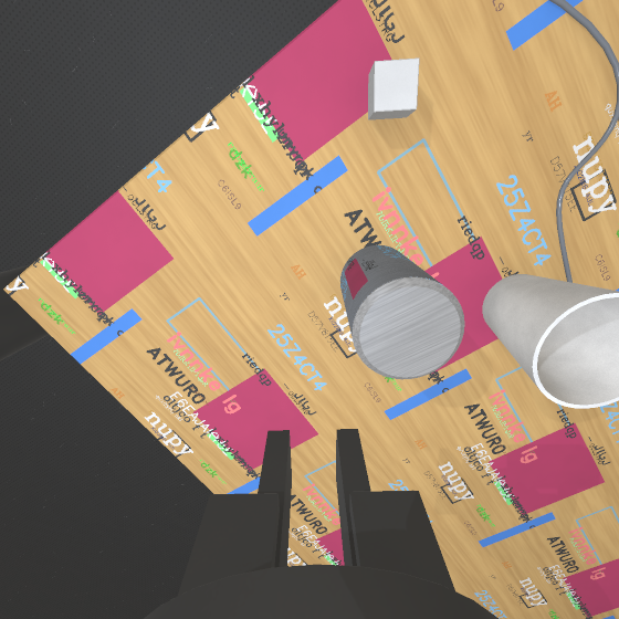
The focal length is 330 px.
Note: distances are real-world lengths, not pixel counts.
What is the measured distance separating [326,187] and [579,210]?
0.217m

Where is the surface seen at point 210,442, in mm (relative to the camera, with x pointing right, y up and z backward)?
(-114, -153, -376)

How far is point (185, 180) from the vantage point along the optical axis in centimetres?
27.9

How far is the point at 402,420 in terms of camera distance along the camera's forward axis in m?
0.359

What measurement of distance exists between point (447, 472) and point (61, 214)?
3.987 feet

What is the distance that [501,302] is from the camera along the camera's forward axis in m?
0.277

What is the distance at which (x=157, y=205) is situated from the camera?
0.940 ft

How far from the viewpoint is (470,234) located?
0.947 ft

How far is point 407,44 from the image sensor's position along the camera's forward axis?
24.3cm

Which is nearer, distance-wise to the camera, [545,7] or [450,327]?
[450,327]

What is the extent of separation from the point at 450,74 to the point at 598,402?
0.263 meters

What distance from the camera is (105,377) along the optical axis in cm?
34.9

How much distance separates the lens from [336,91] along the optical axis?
254mm

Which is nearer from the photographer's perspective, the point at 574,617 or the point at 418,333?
the point at 418,333

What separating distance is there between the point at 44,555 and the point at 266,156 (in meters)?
2.200

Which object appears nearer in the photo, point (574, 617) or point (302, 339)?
point (302, 339)

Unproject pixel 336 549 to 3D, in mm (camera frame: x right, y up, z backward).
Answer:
(36, -318, -433)
